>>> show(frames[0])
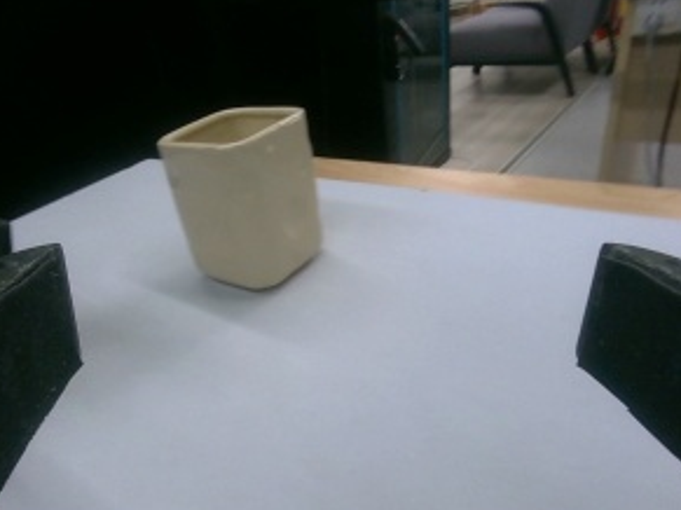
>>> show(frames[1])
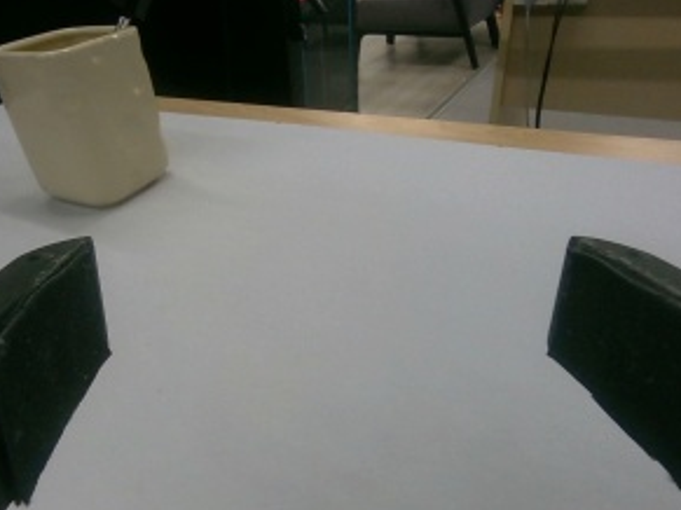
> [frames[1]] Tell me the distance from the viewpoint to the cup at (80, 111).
Roughly 32.4cm.
